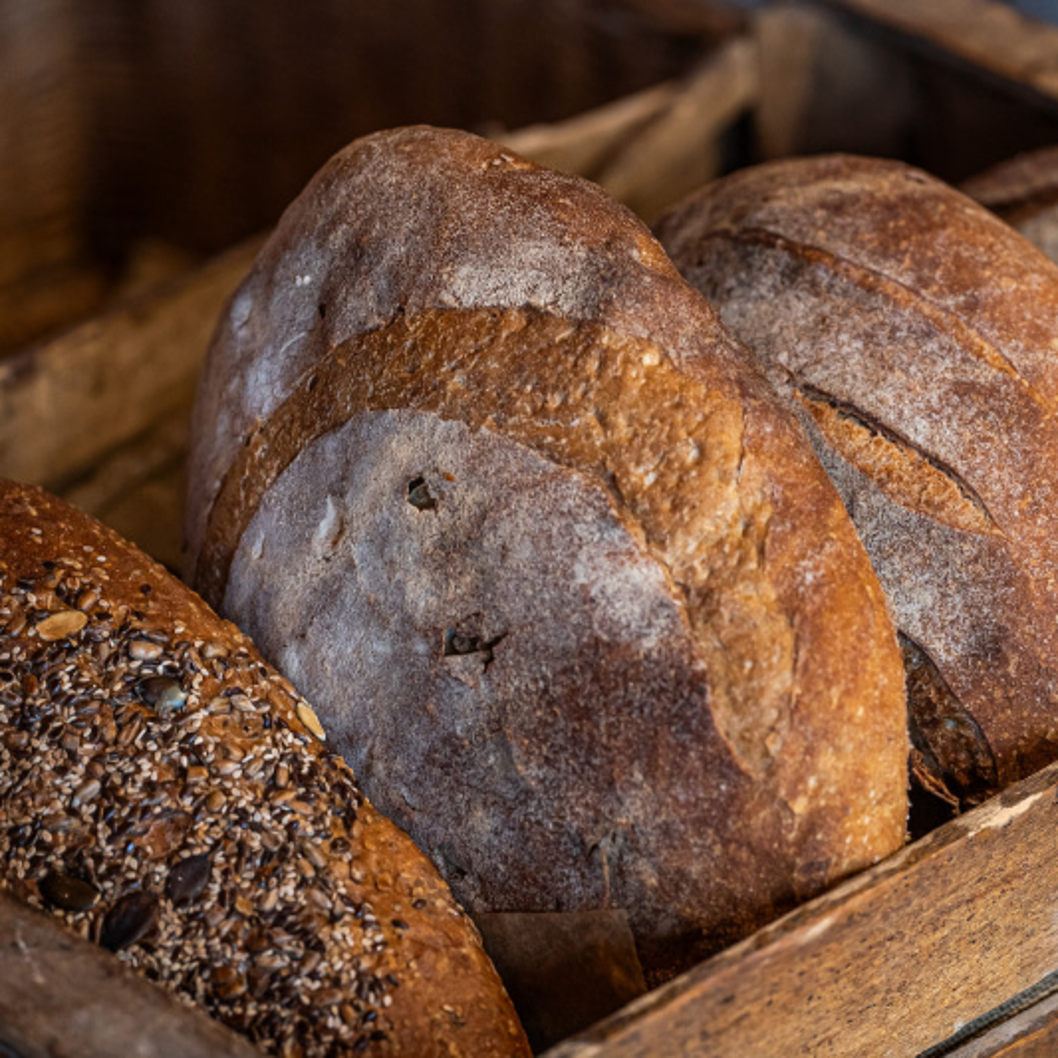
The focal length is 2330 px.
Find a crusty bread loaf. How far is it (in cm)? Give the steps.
Position in the image: (546, 550)
Opposite edges: (302, 199), (791, 902)
Size in the image = √((791 − 302)² + (902 − 199)²) = 856 px
Real size ≈ 24.0 cm
Distance from the camera = focal length × real size / size in the image = 2330 × 24.0 / 856 = 65.3 cm
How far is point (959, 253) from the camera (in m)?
0.72
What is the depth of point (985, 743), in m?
0.70
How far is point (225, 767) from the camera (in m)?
0.65
